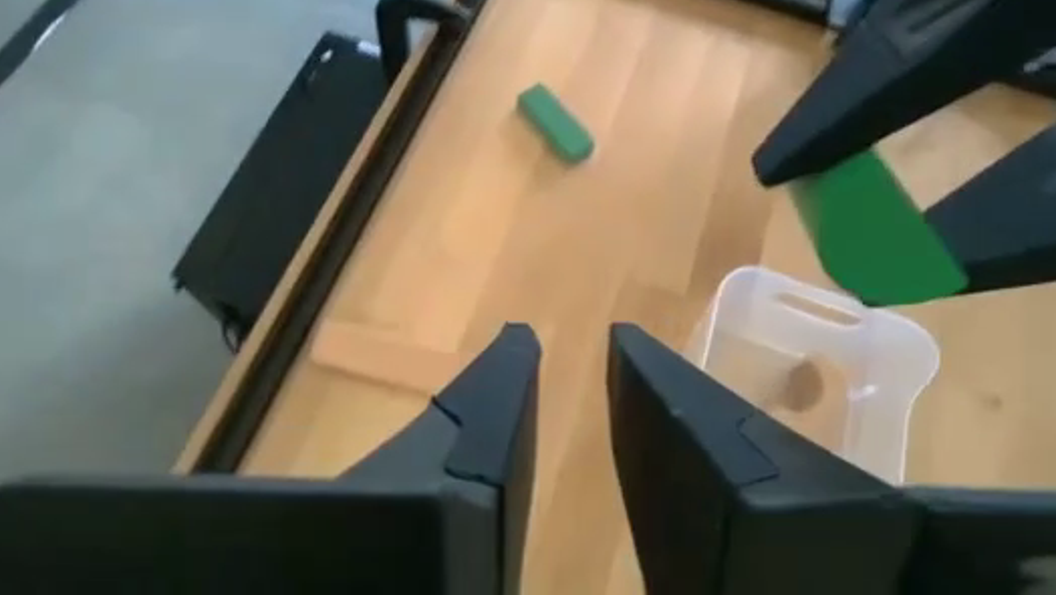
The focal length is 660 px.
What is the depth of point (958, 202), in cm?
15.7
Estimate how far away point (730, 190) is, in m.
0.532
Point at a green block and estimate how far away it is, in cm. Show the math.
Pixel: (891, 263)
Opposite edges: (829, 271), (917, 208)
Span in pixels = sqrt((917 - 829)^2 + (271 - 208)^2) = 108 px
Real span: about 2.2 cm
Depth = focal length * real span / span in pixels = 660 * 2.2 / 108 = 13.4 cm
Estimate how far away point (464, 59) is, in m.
0.573
